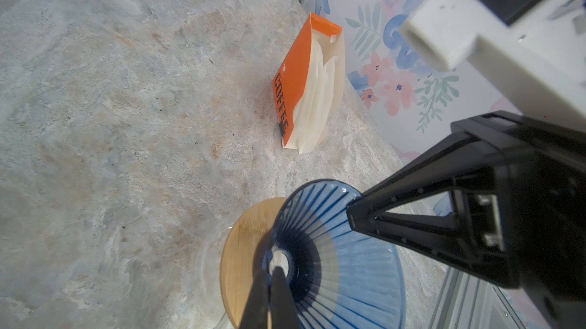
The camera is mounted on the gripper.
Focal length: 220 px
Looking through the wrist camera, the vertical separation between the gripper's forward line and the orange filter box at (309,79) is 0.039m up.
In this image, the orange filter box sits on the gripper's right.
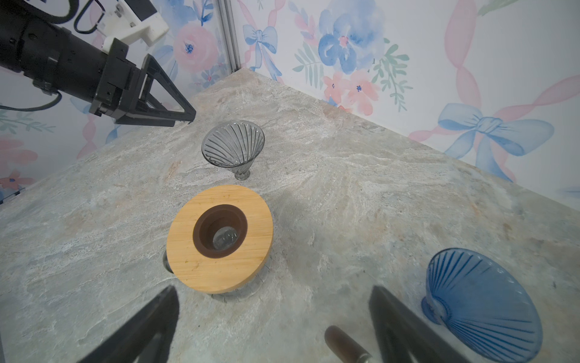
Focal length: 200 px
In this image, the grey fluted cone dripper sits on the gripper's left.
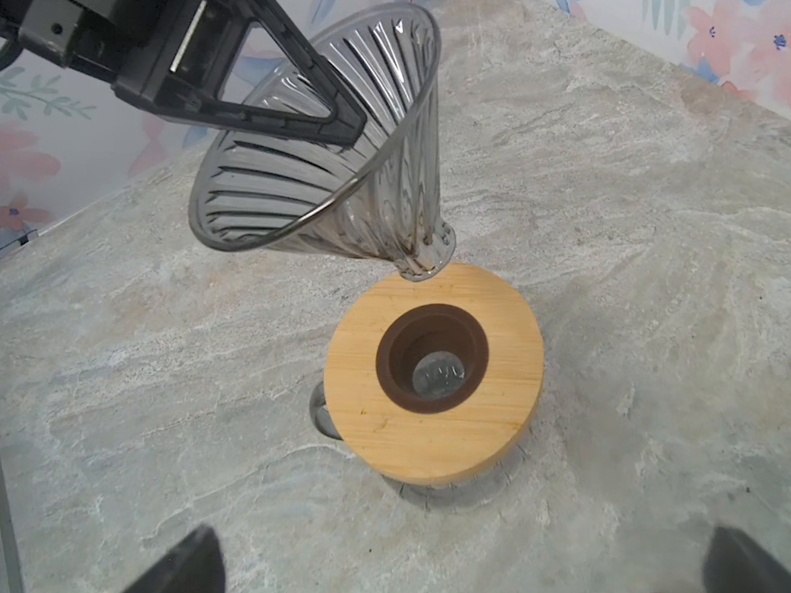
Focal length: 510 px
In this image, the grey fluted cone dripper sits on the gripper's left.
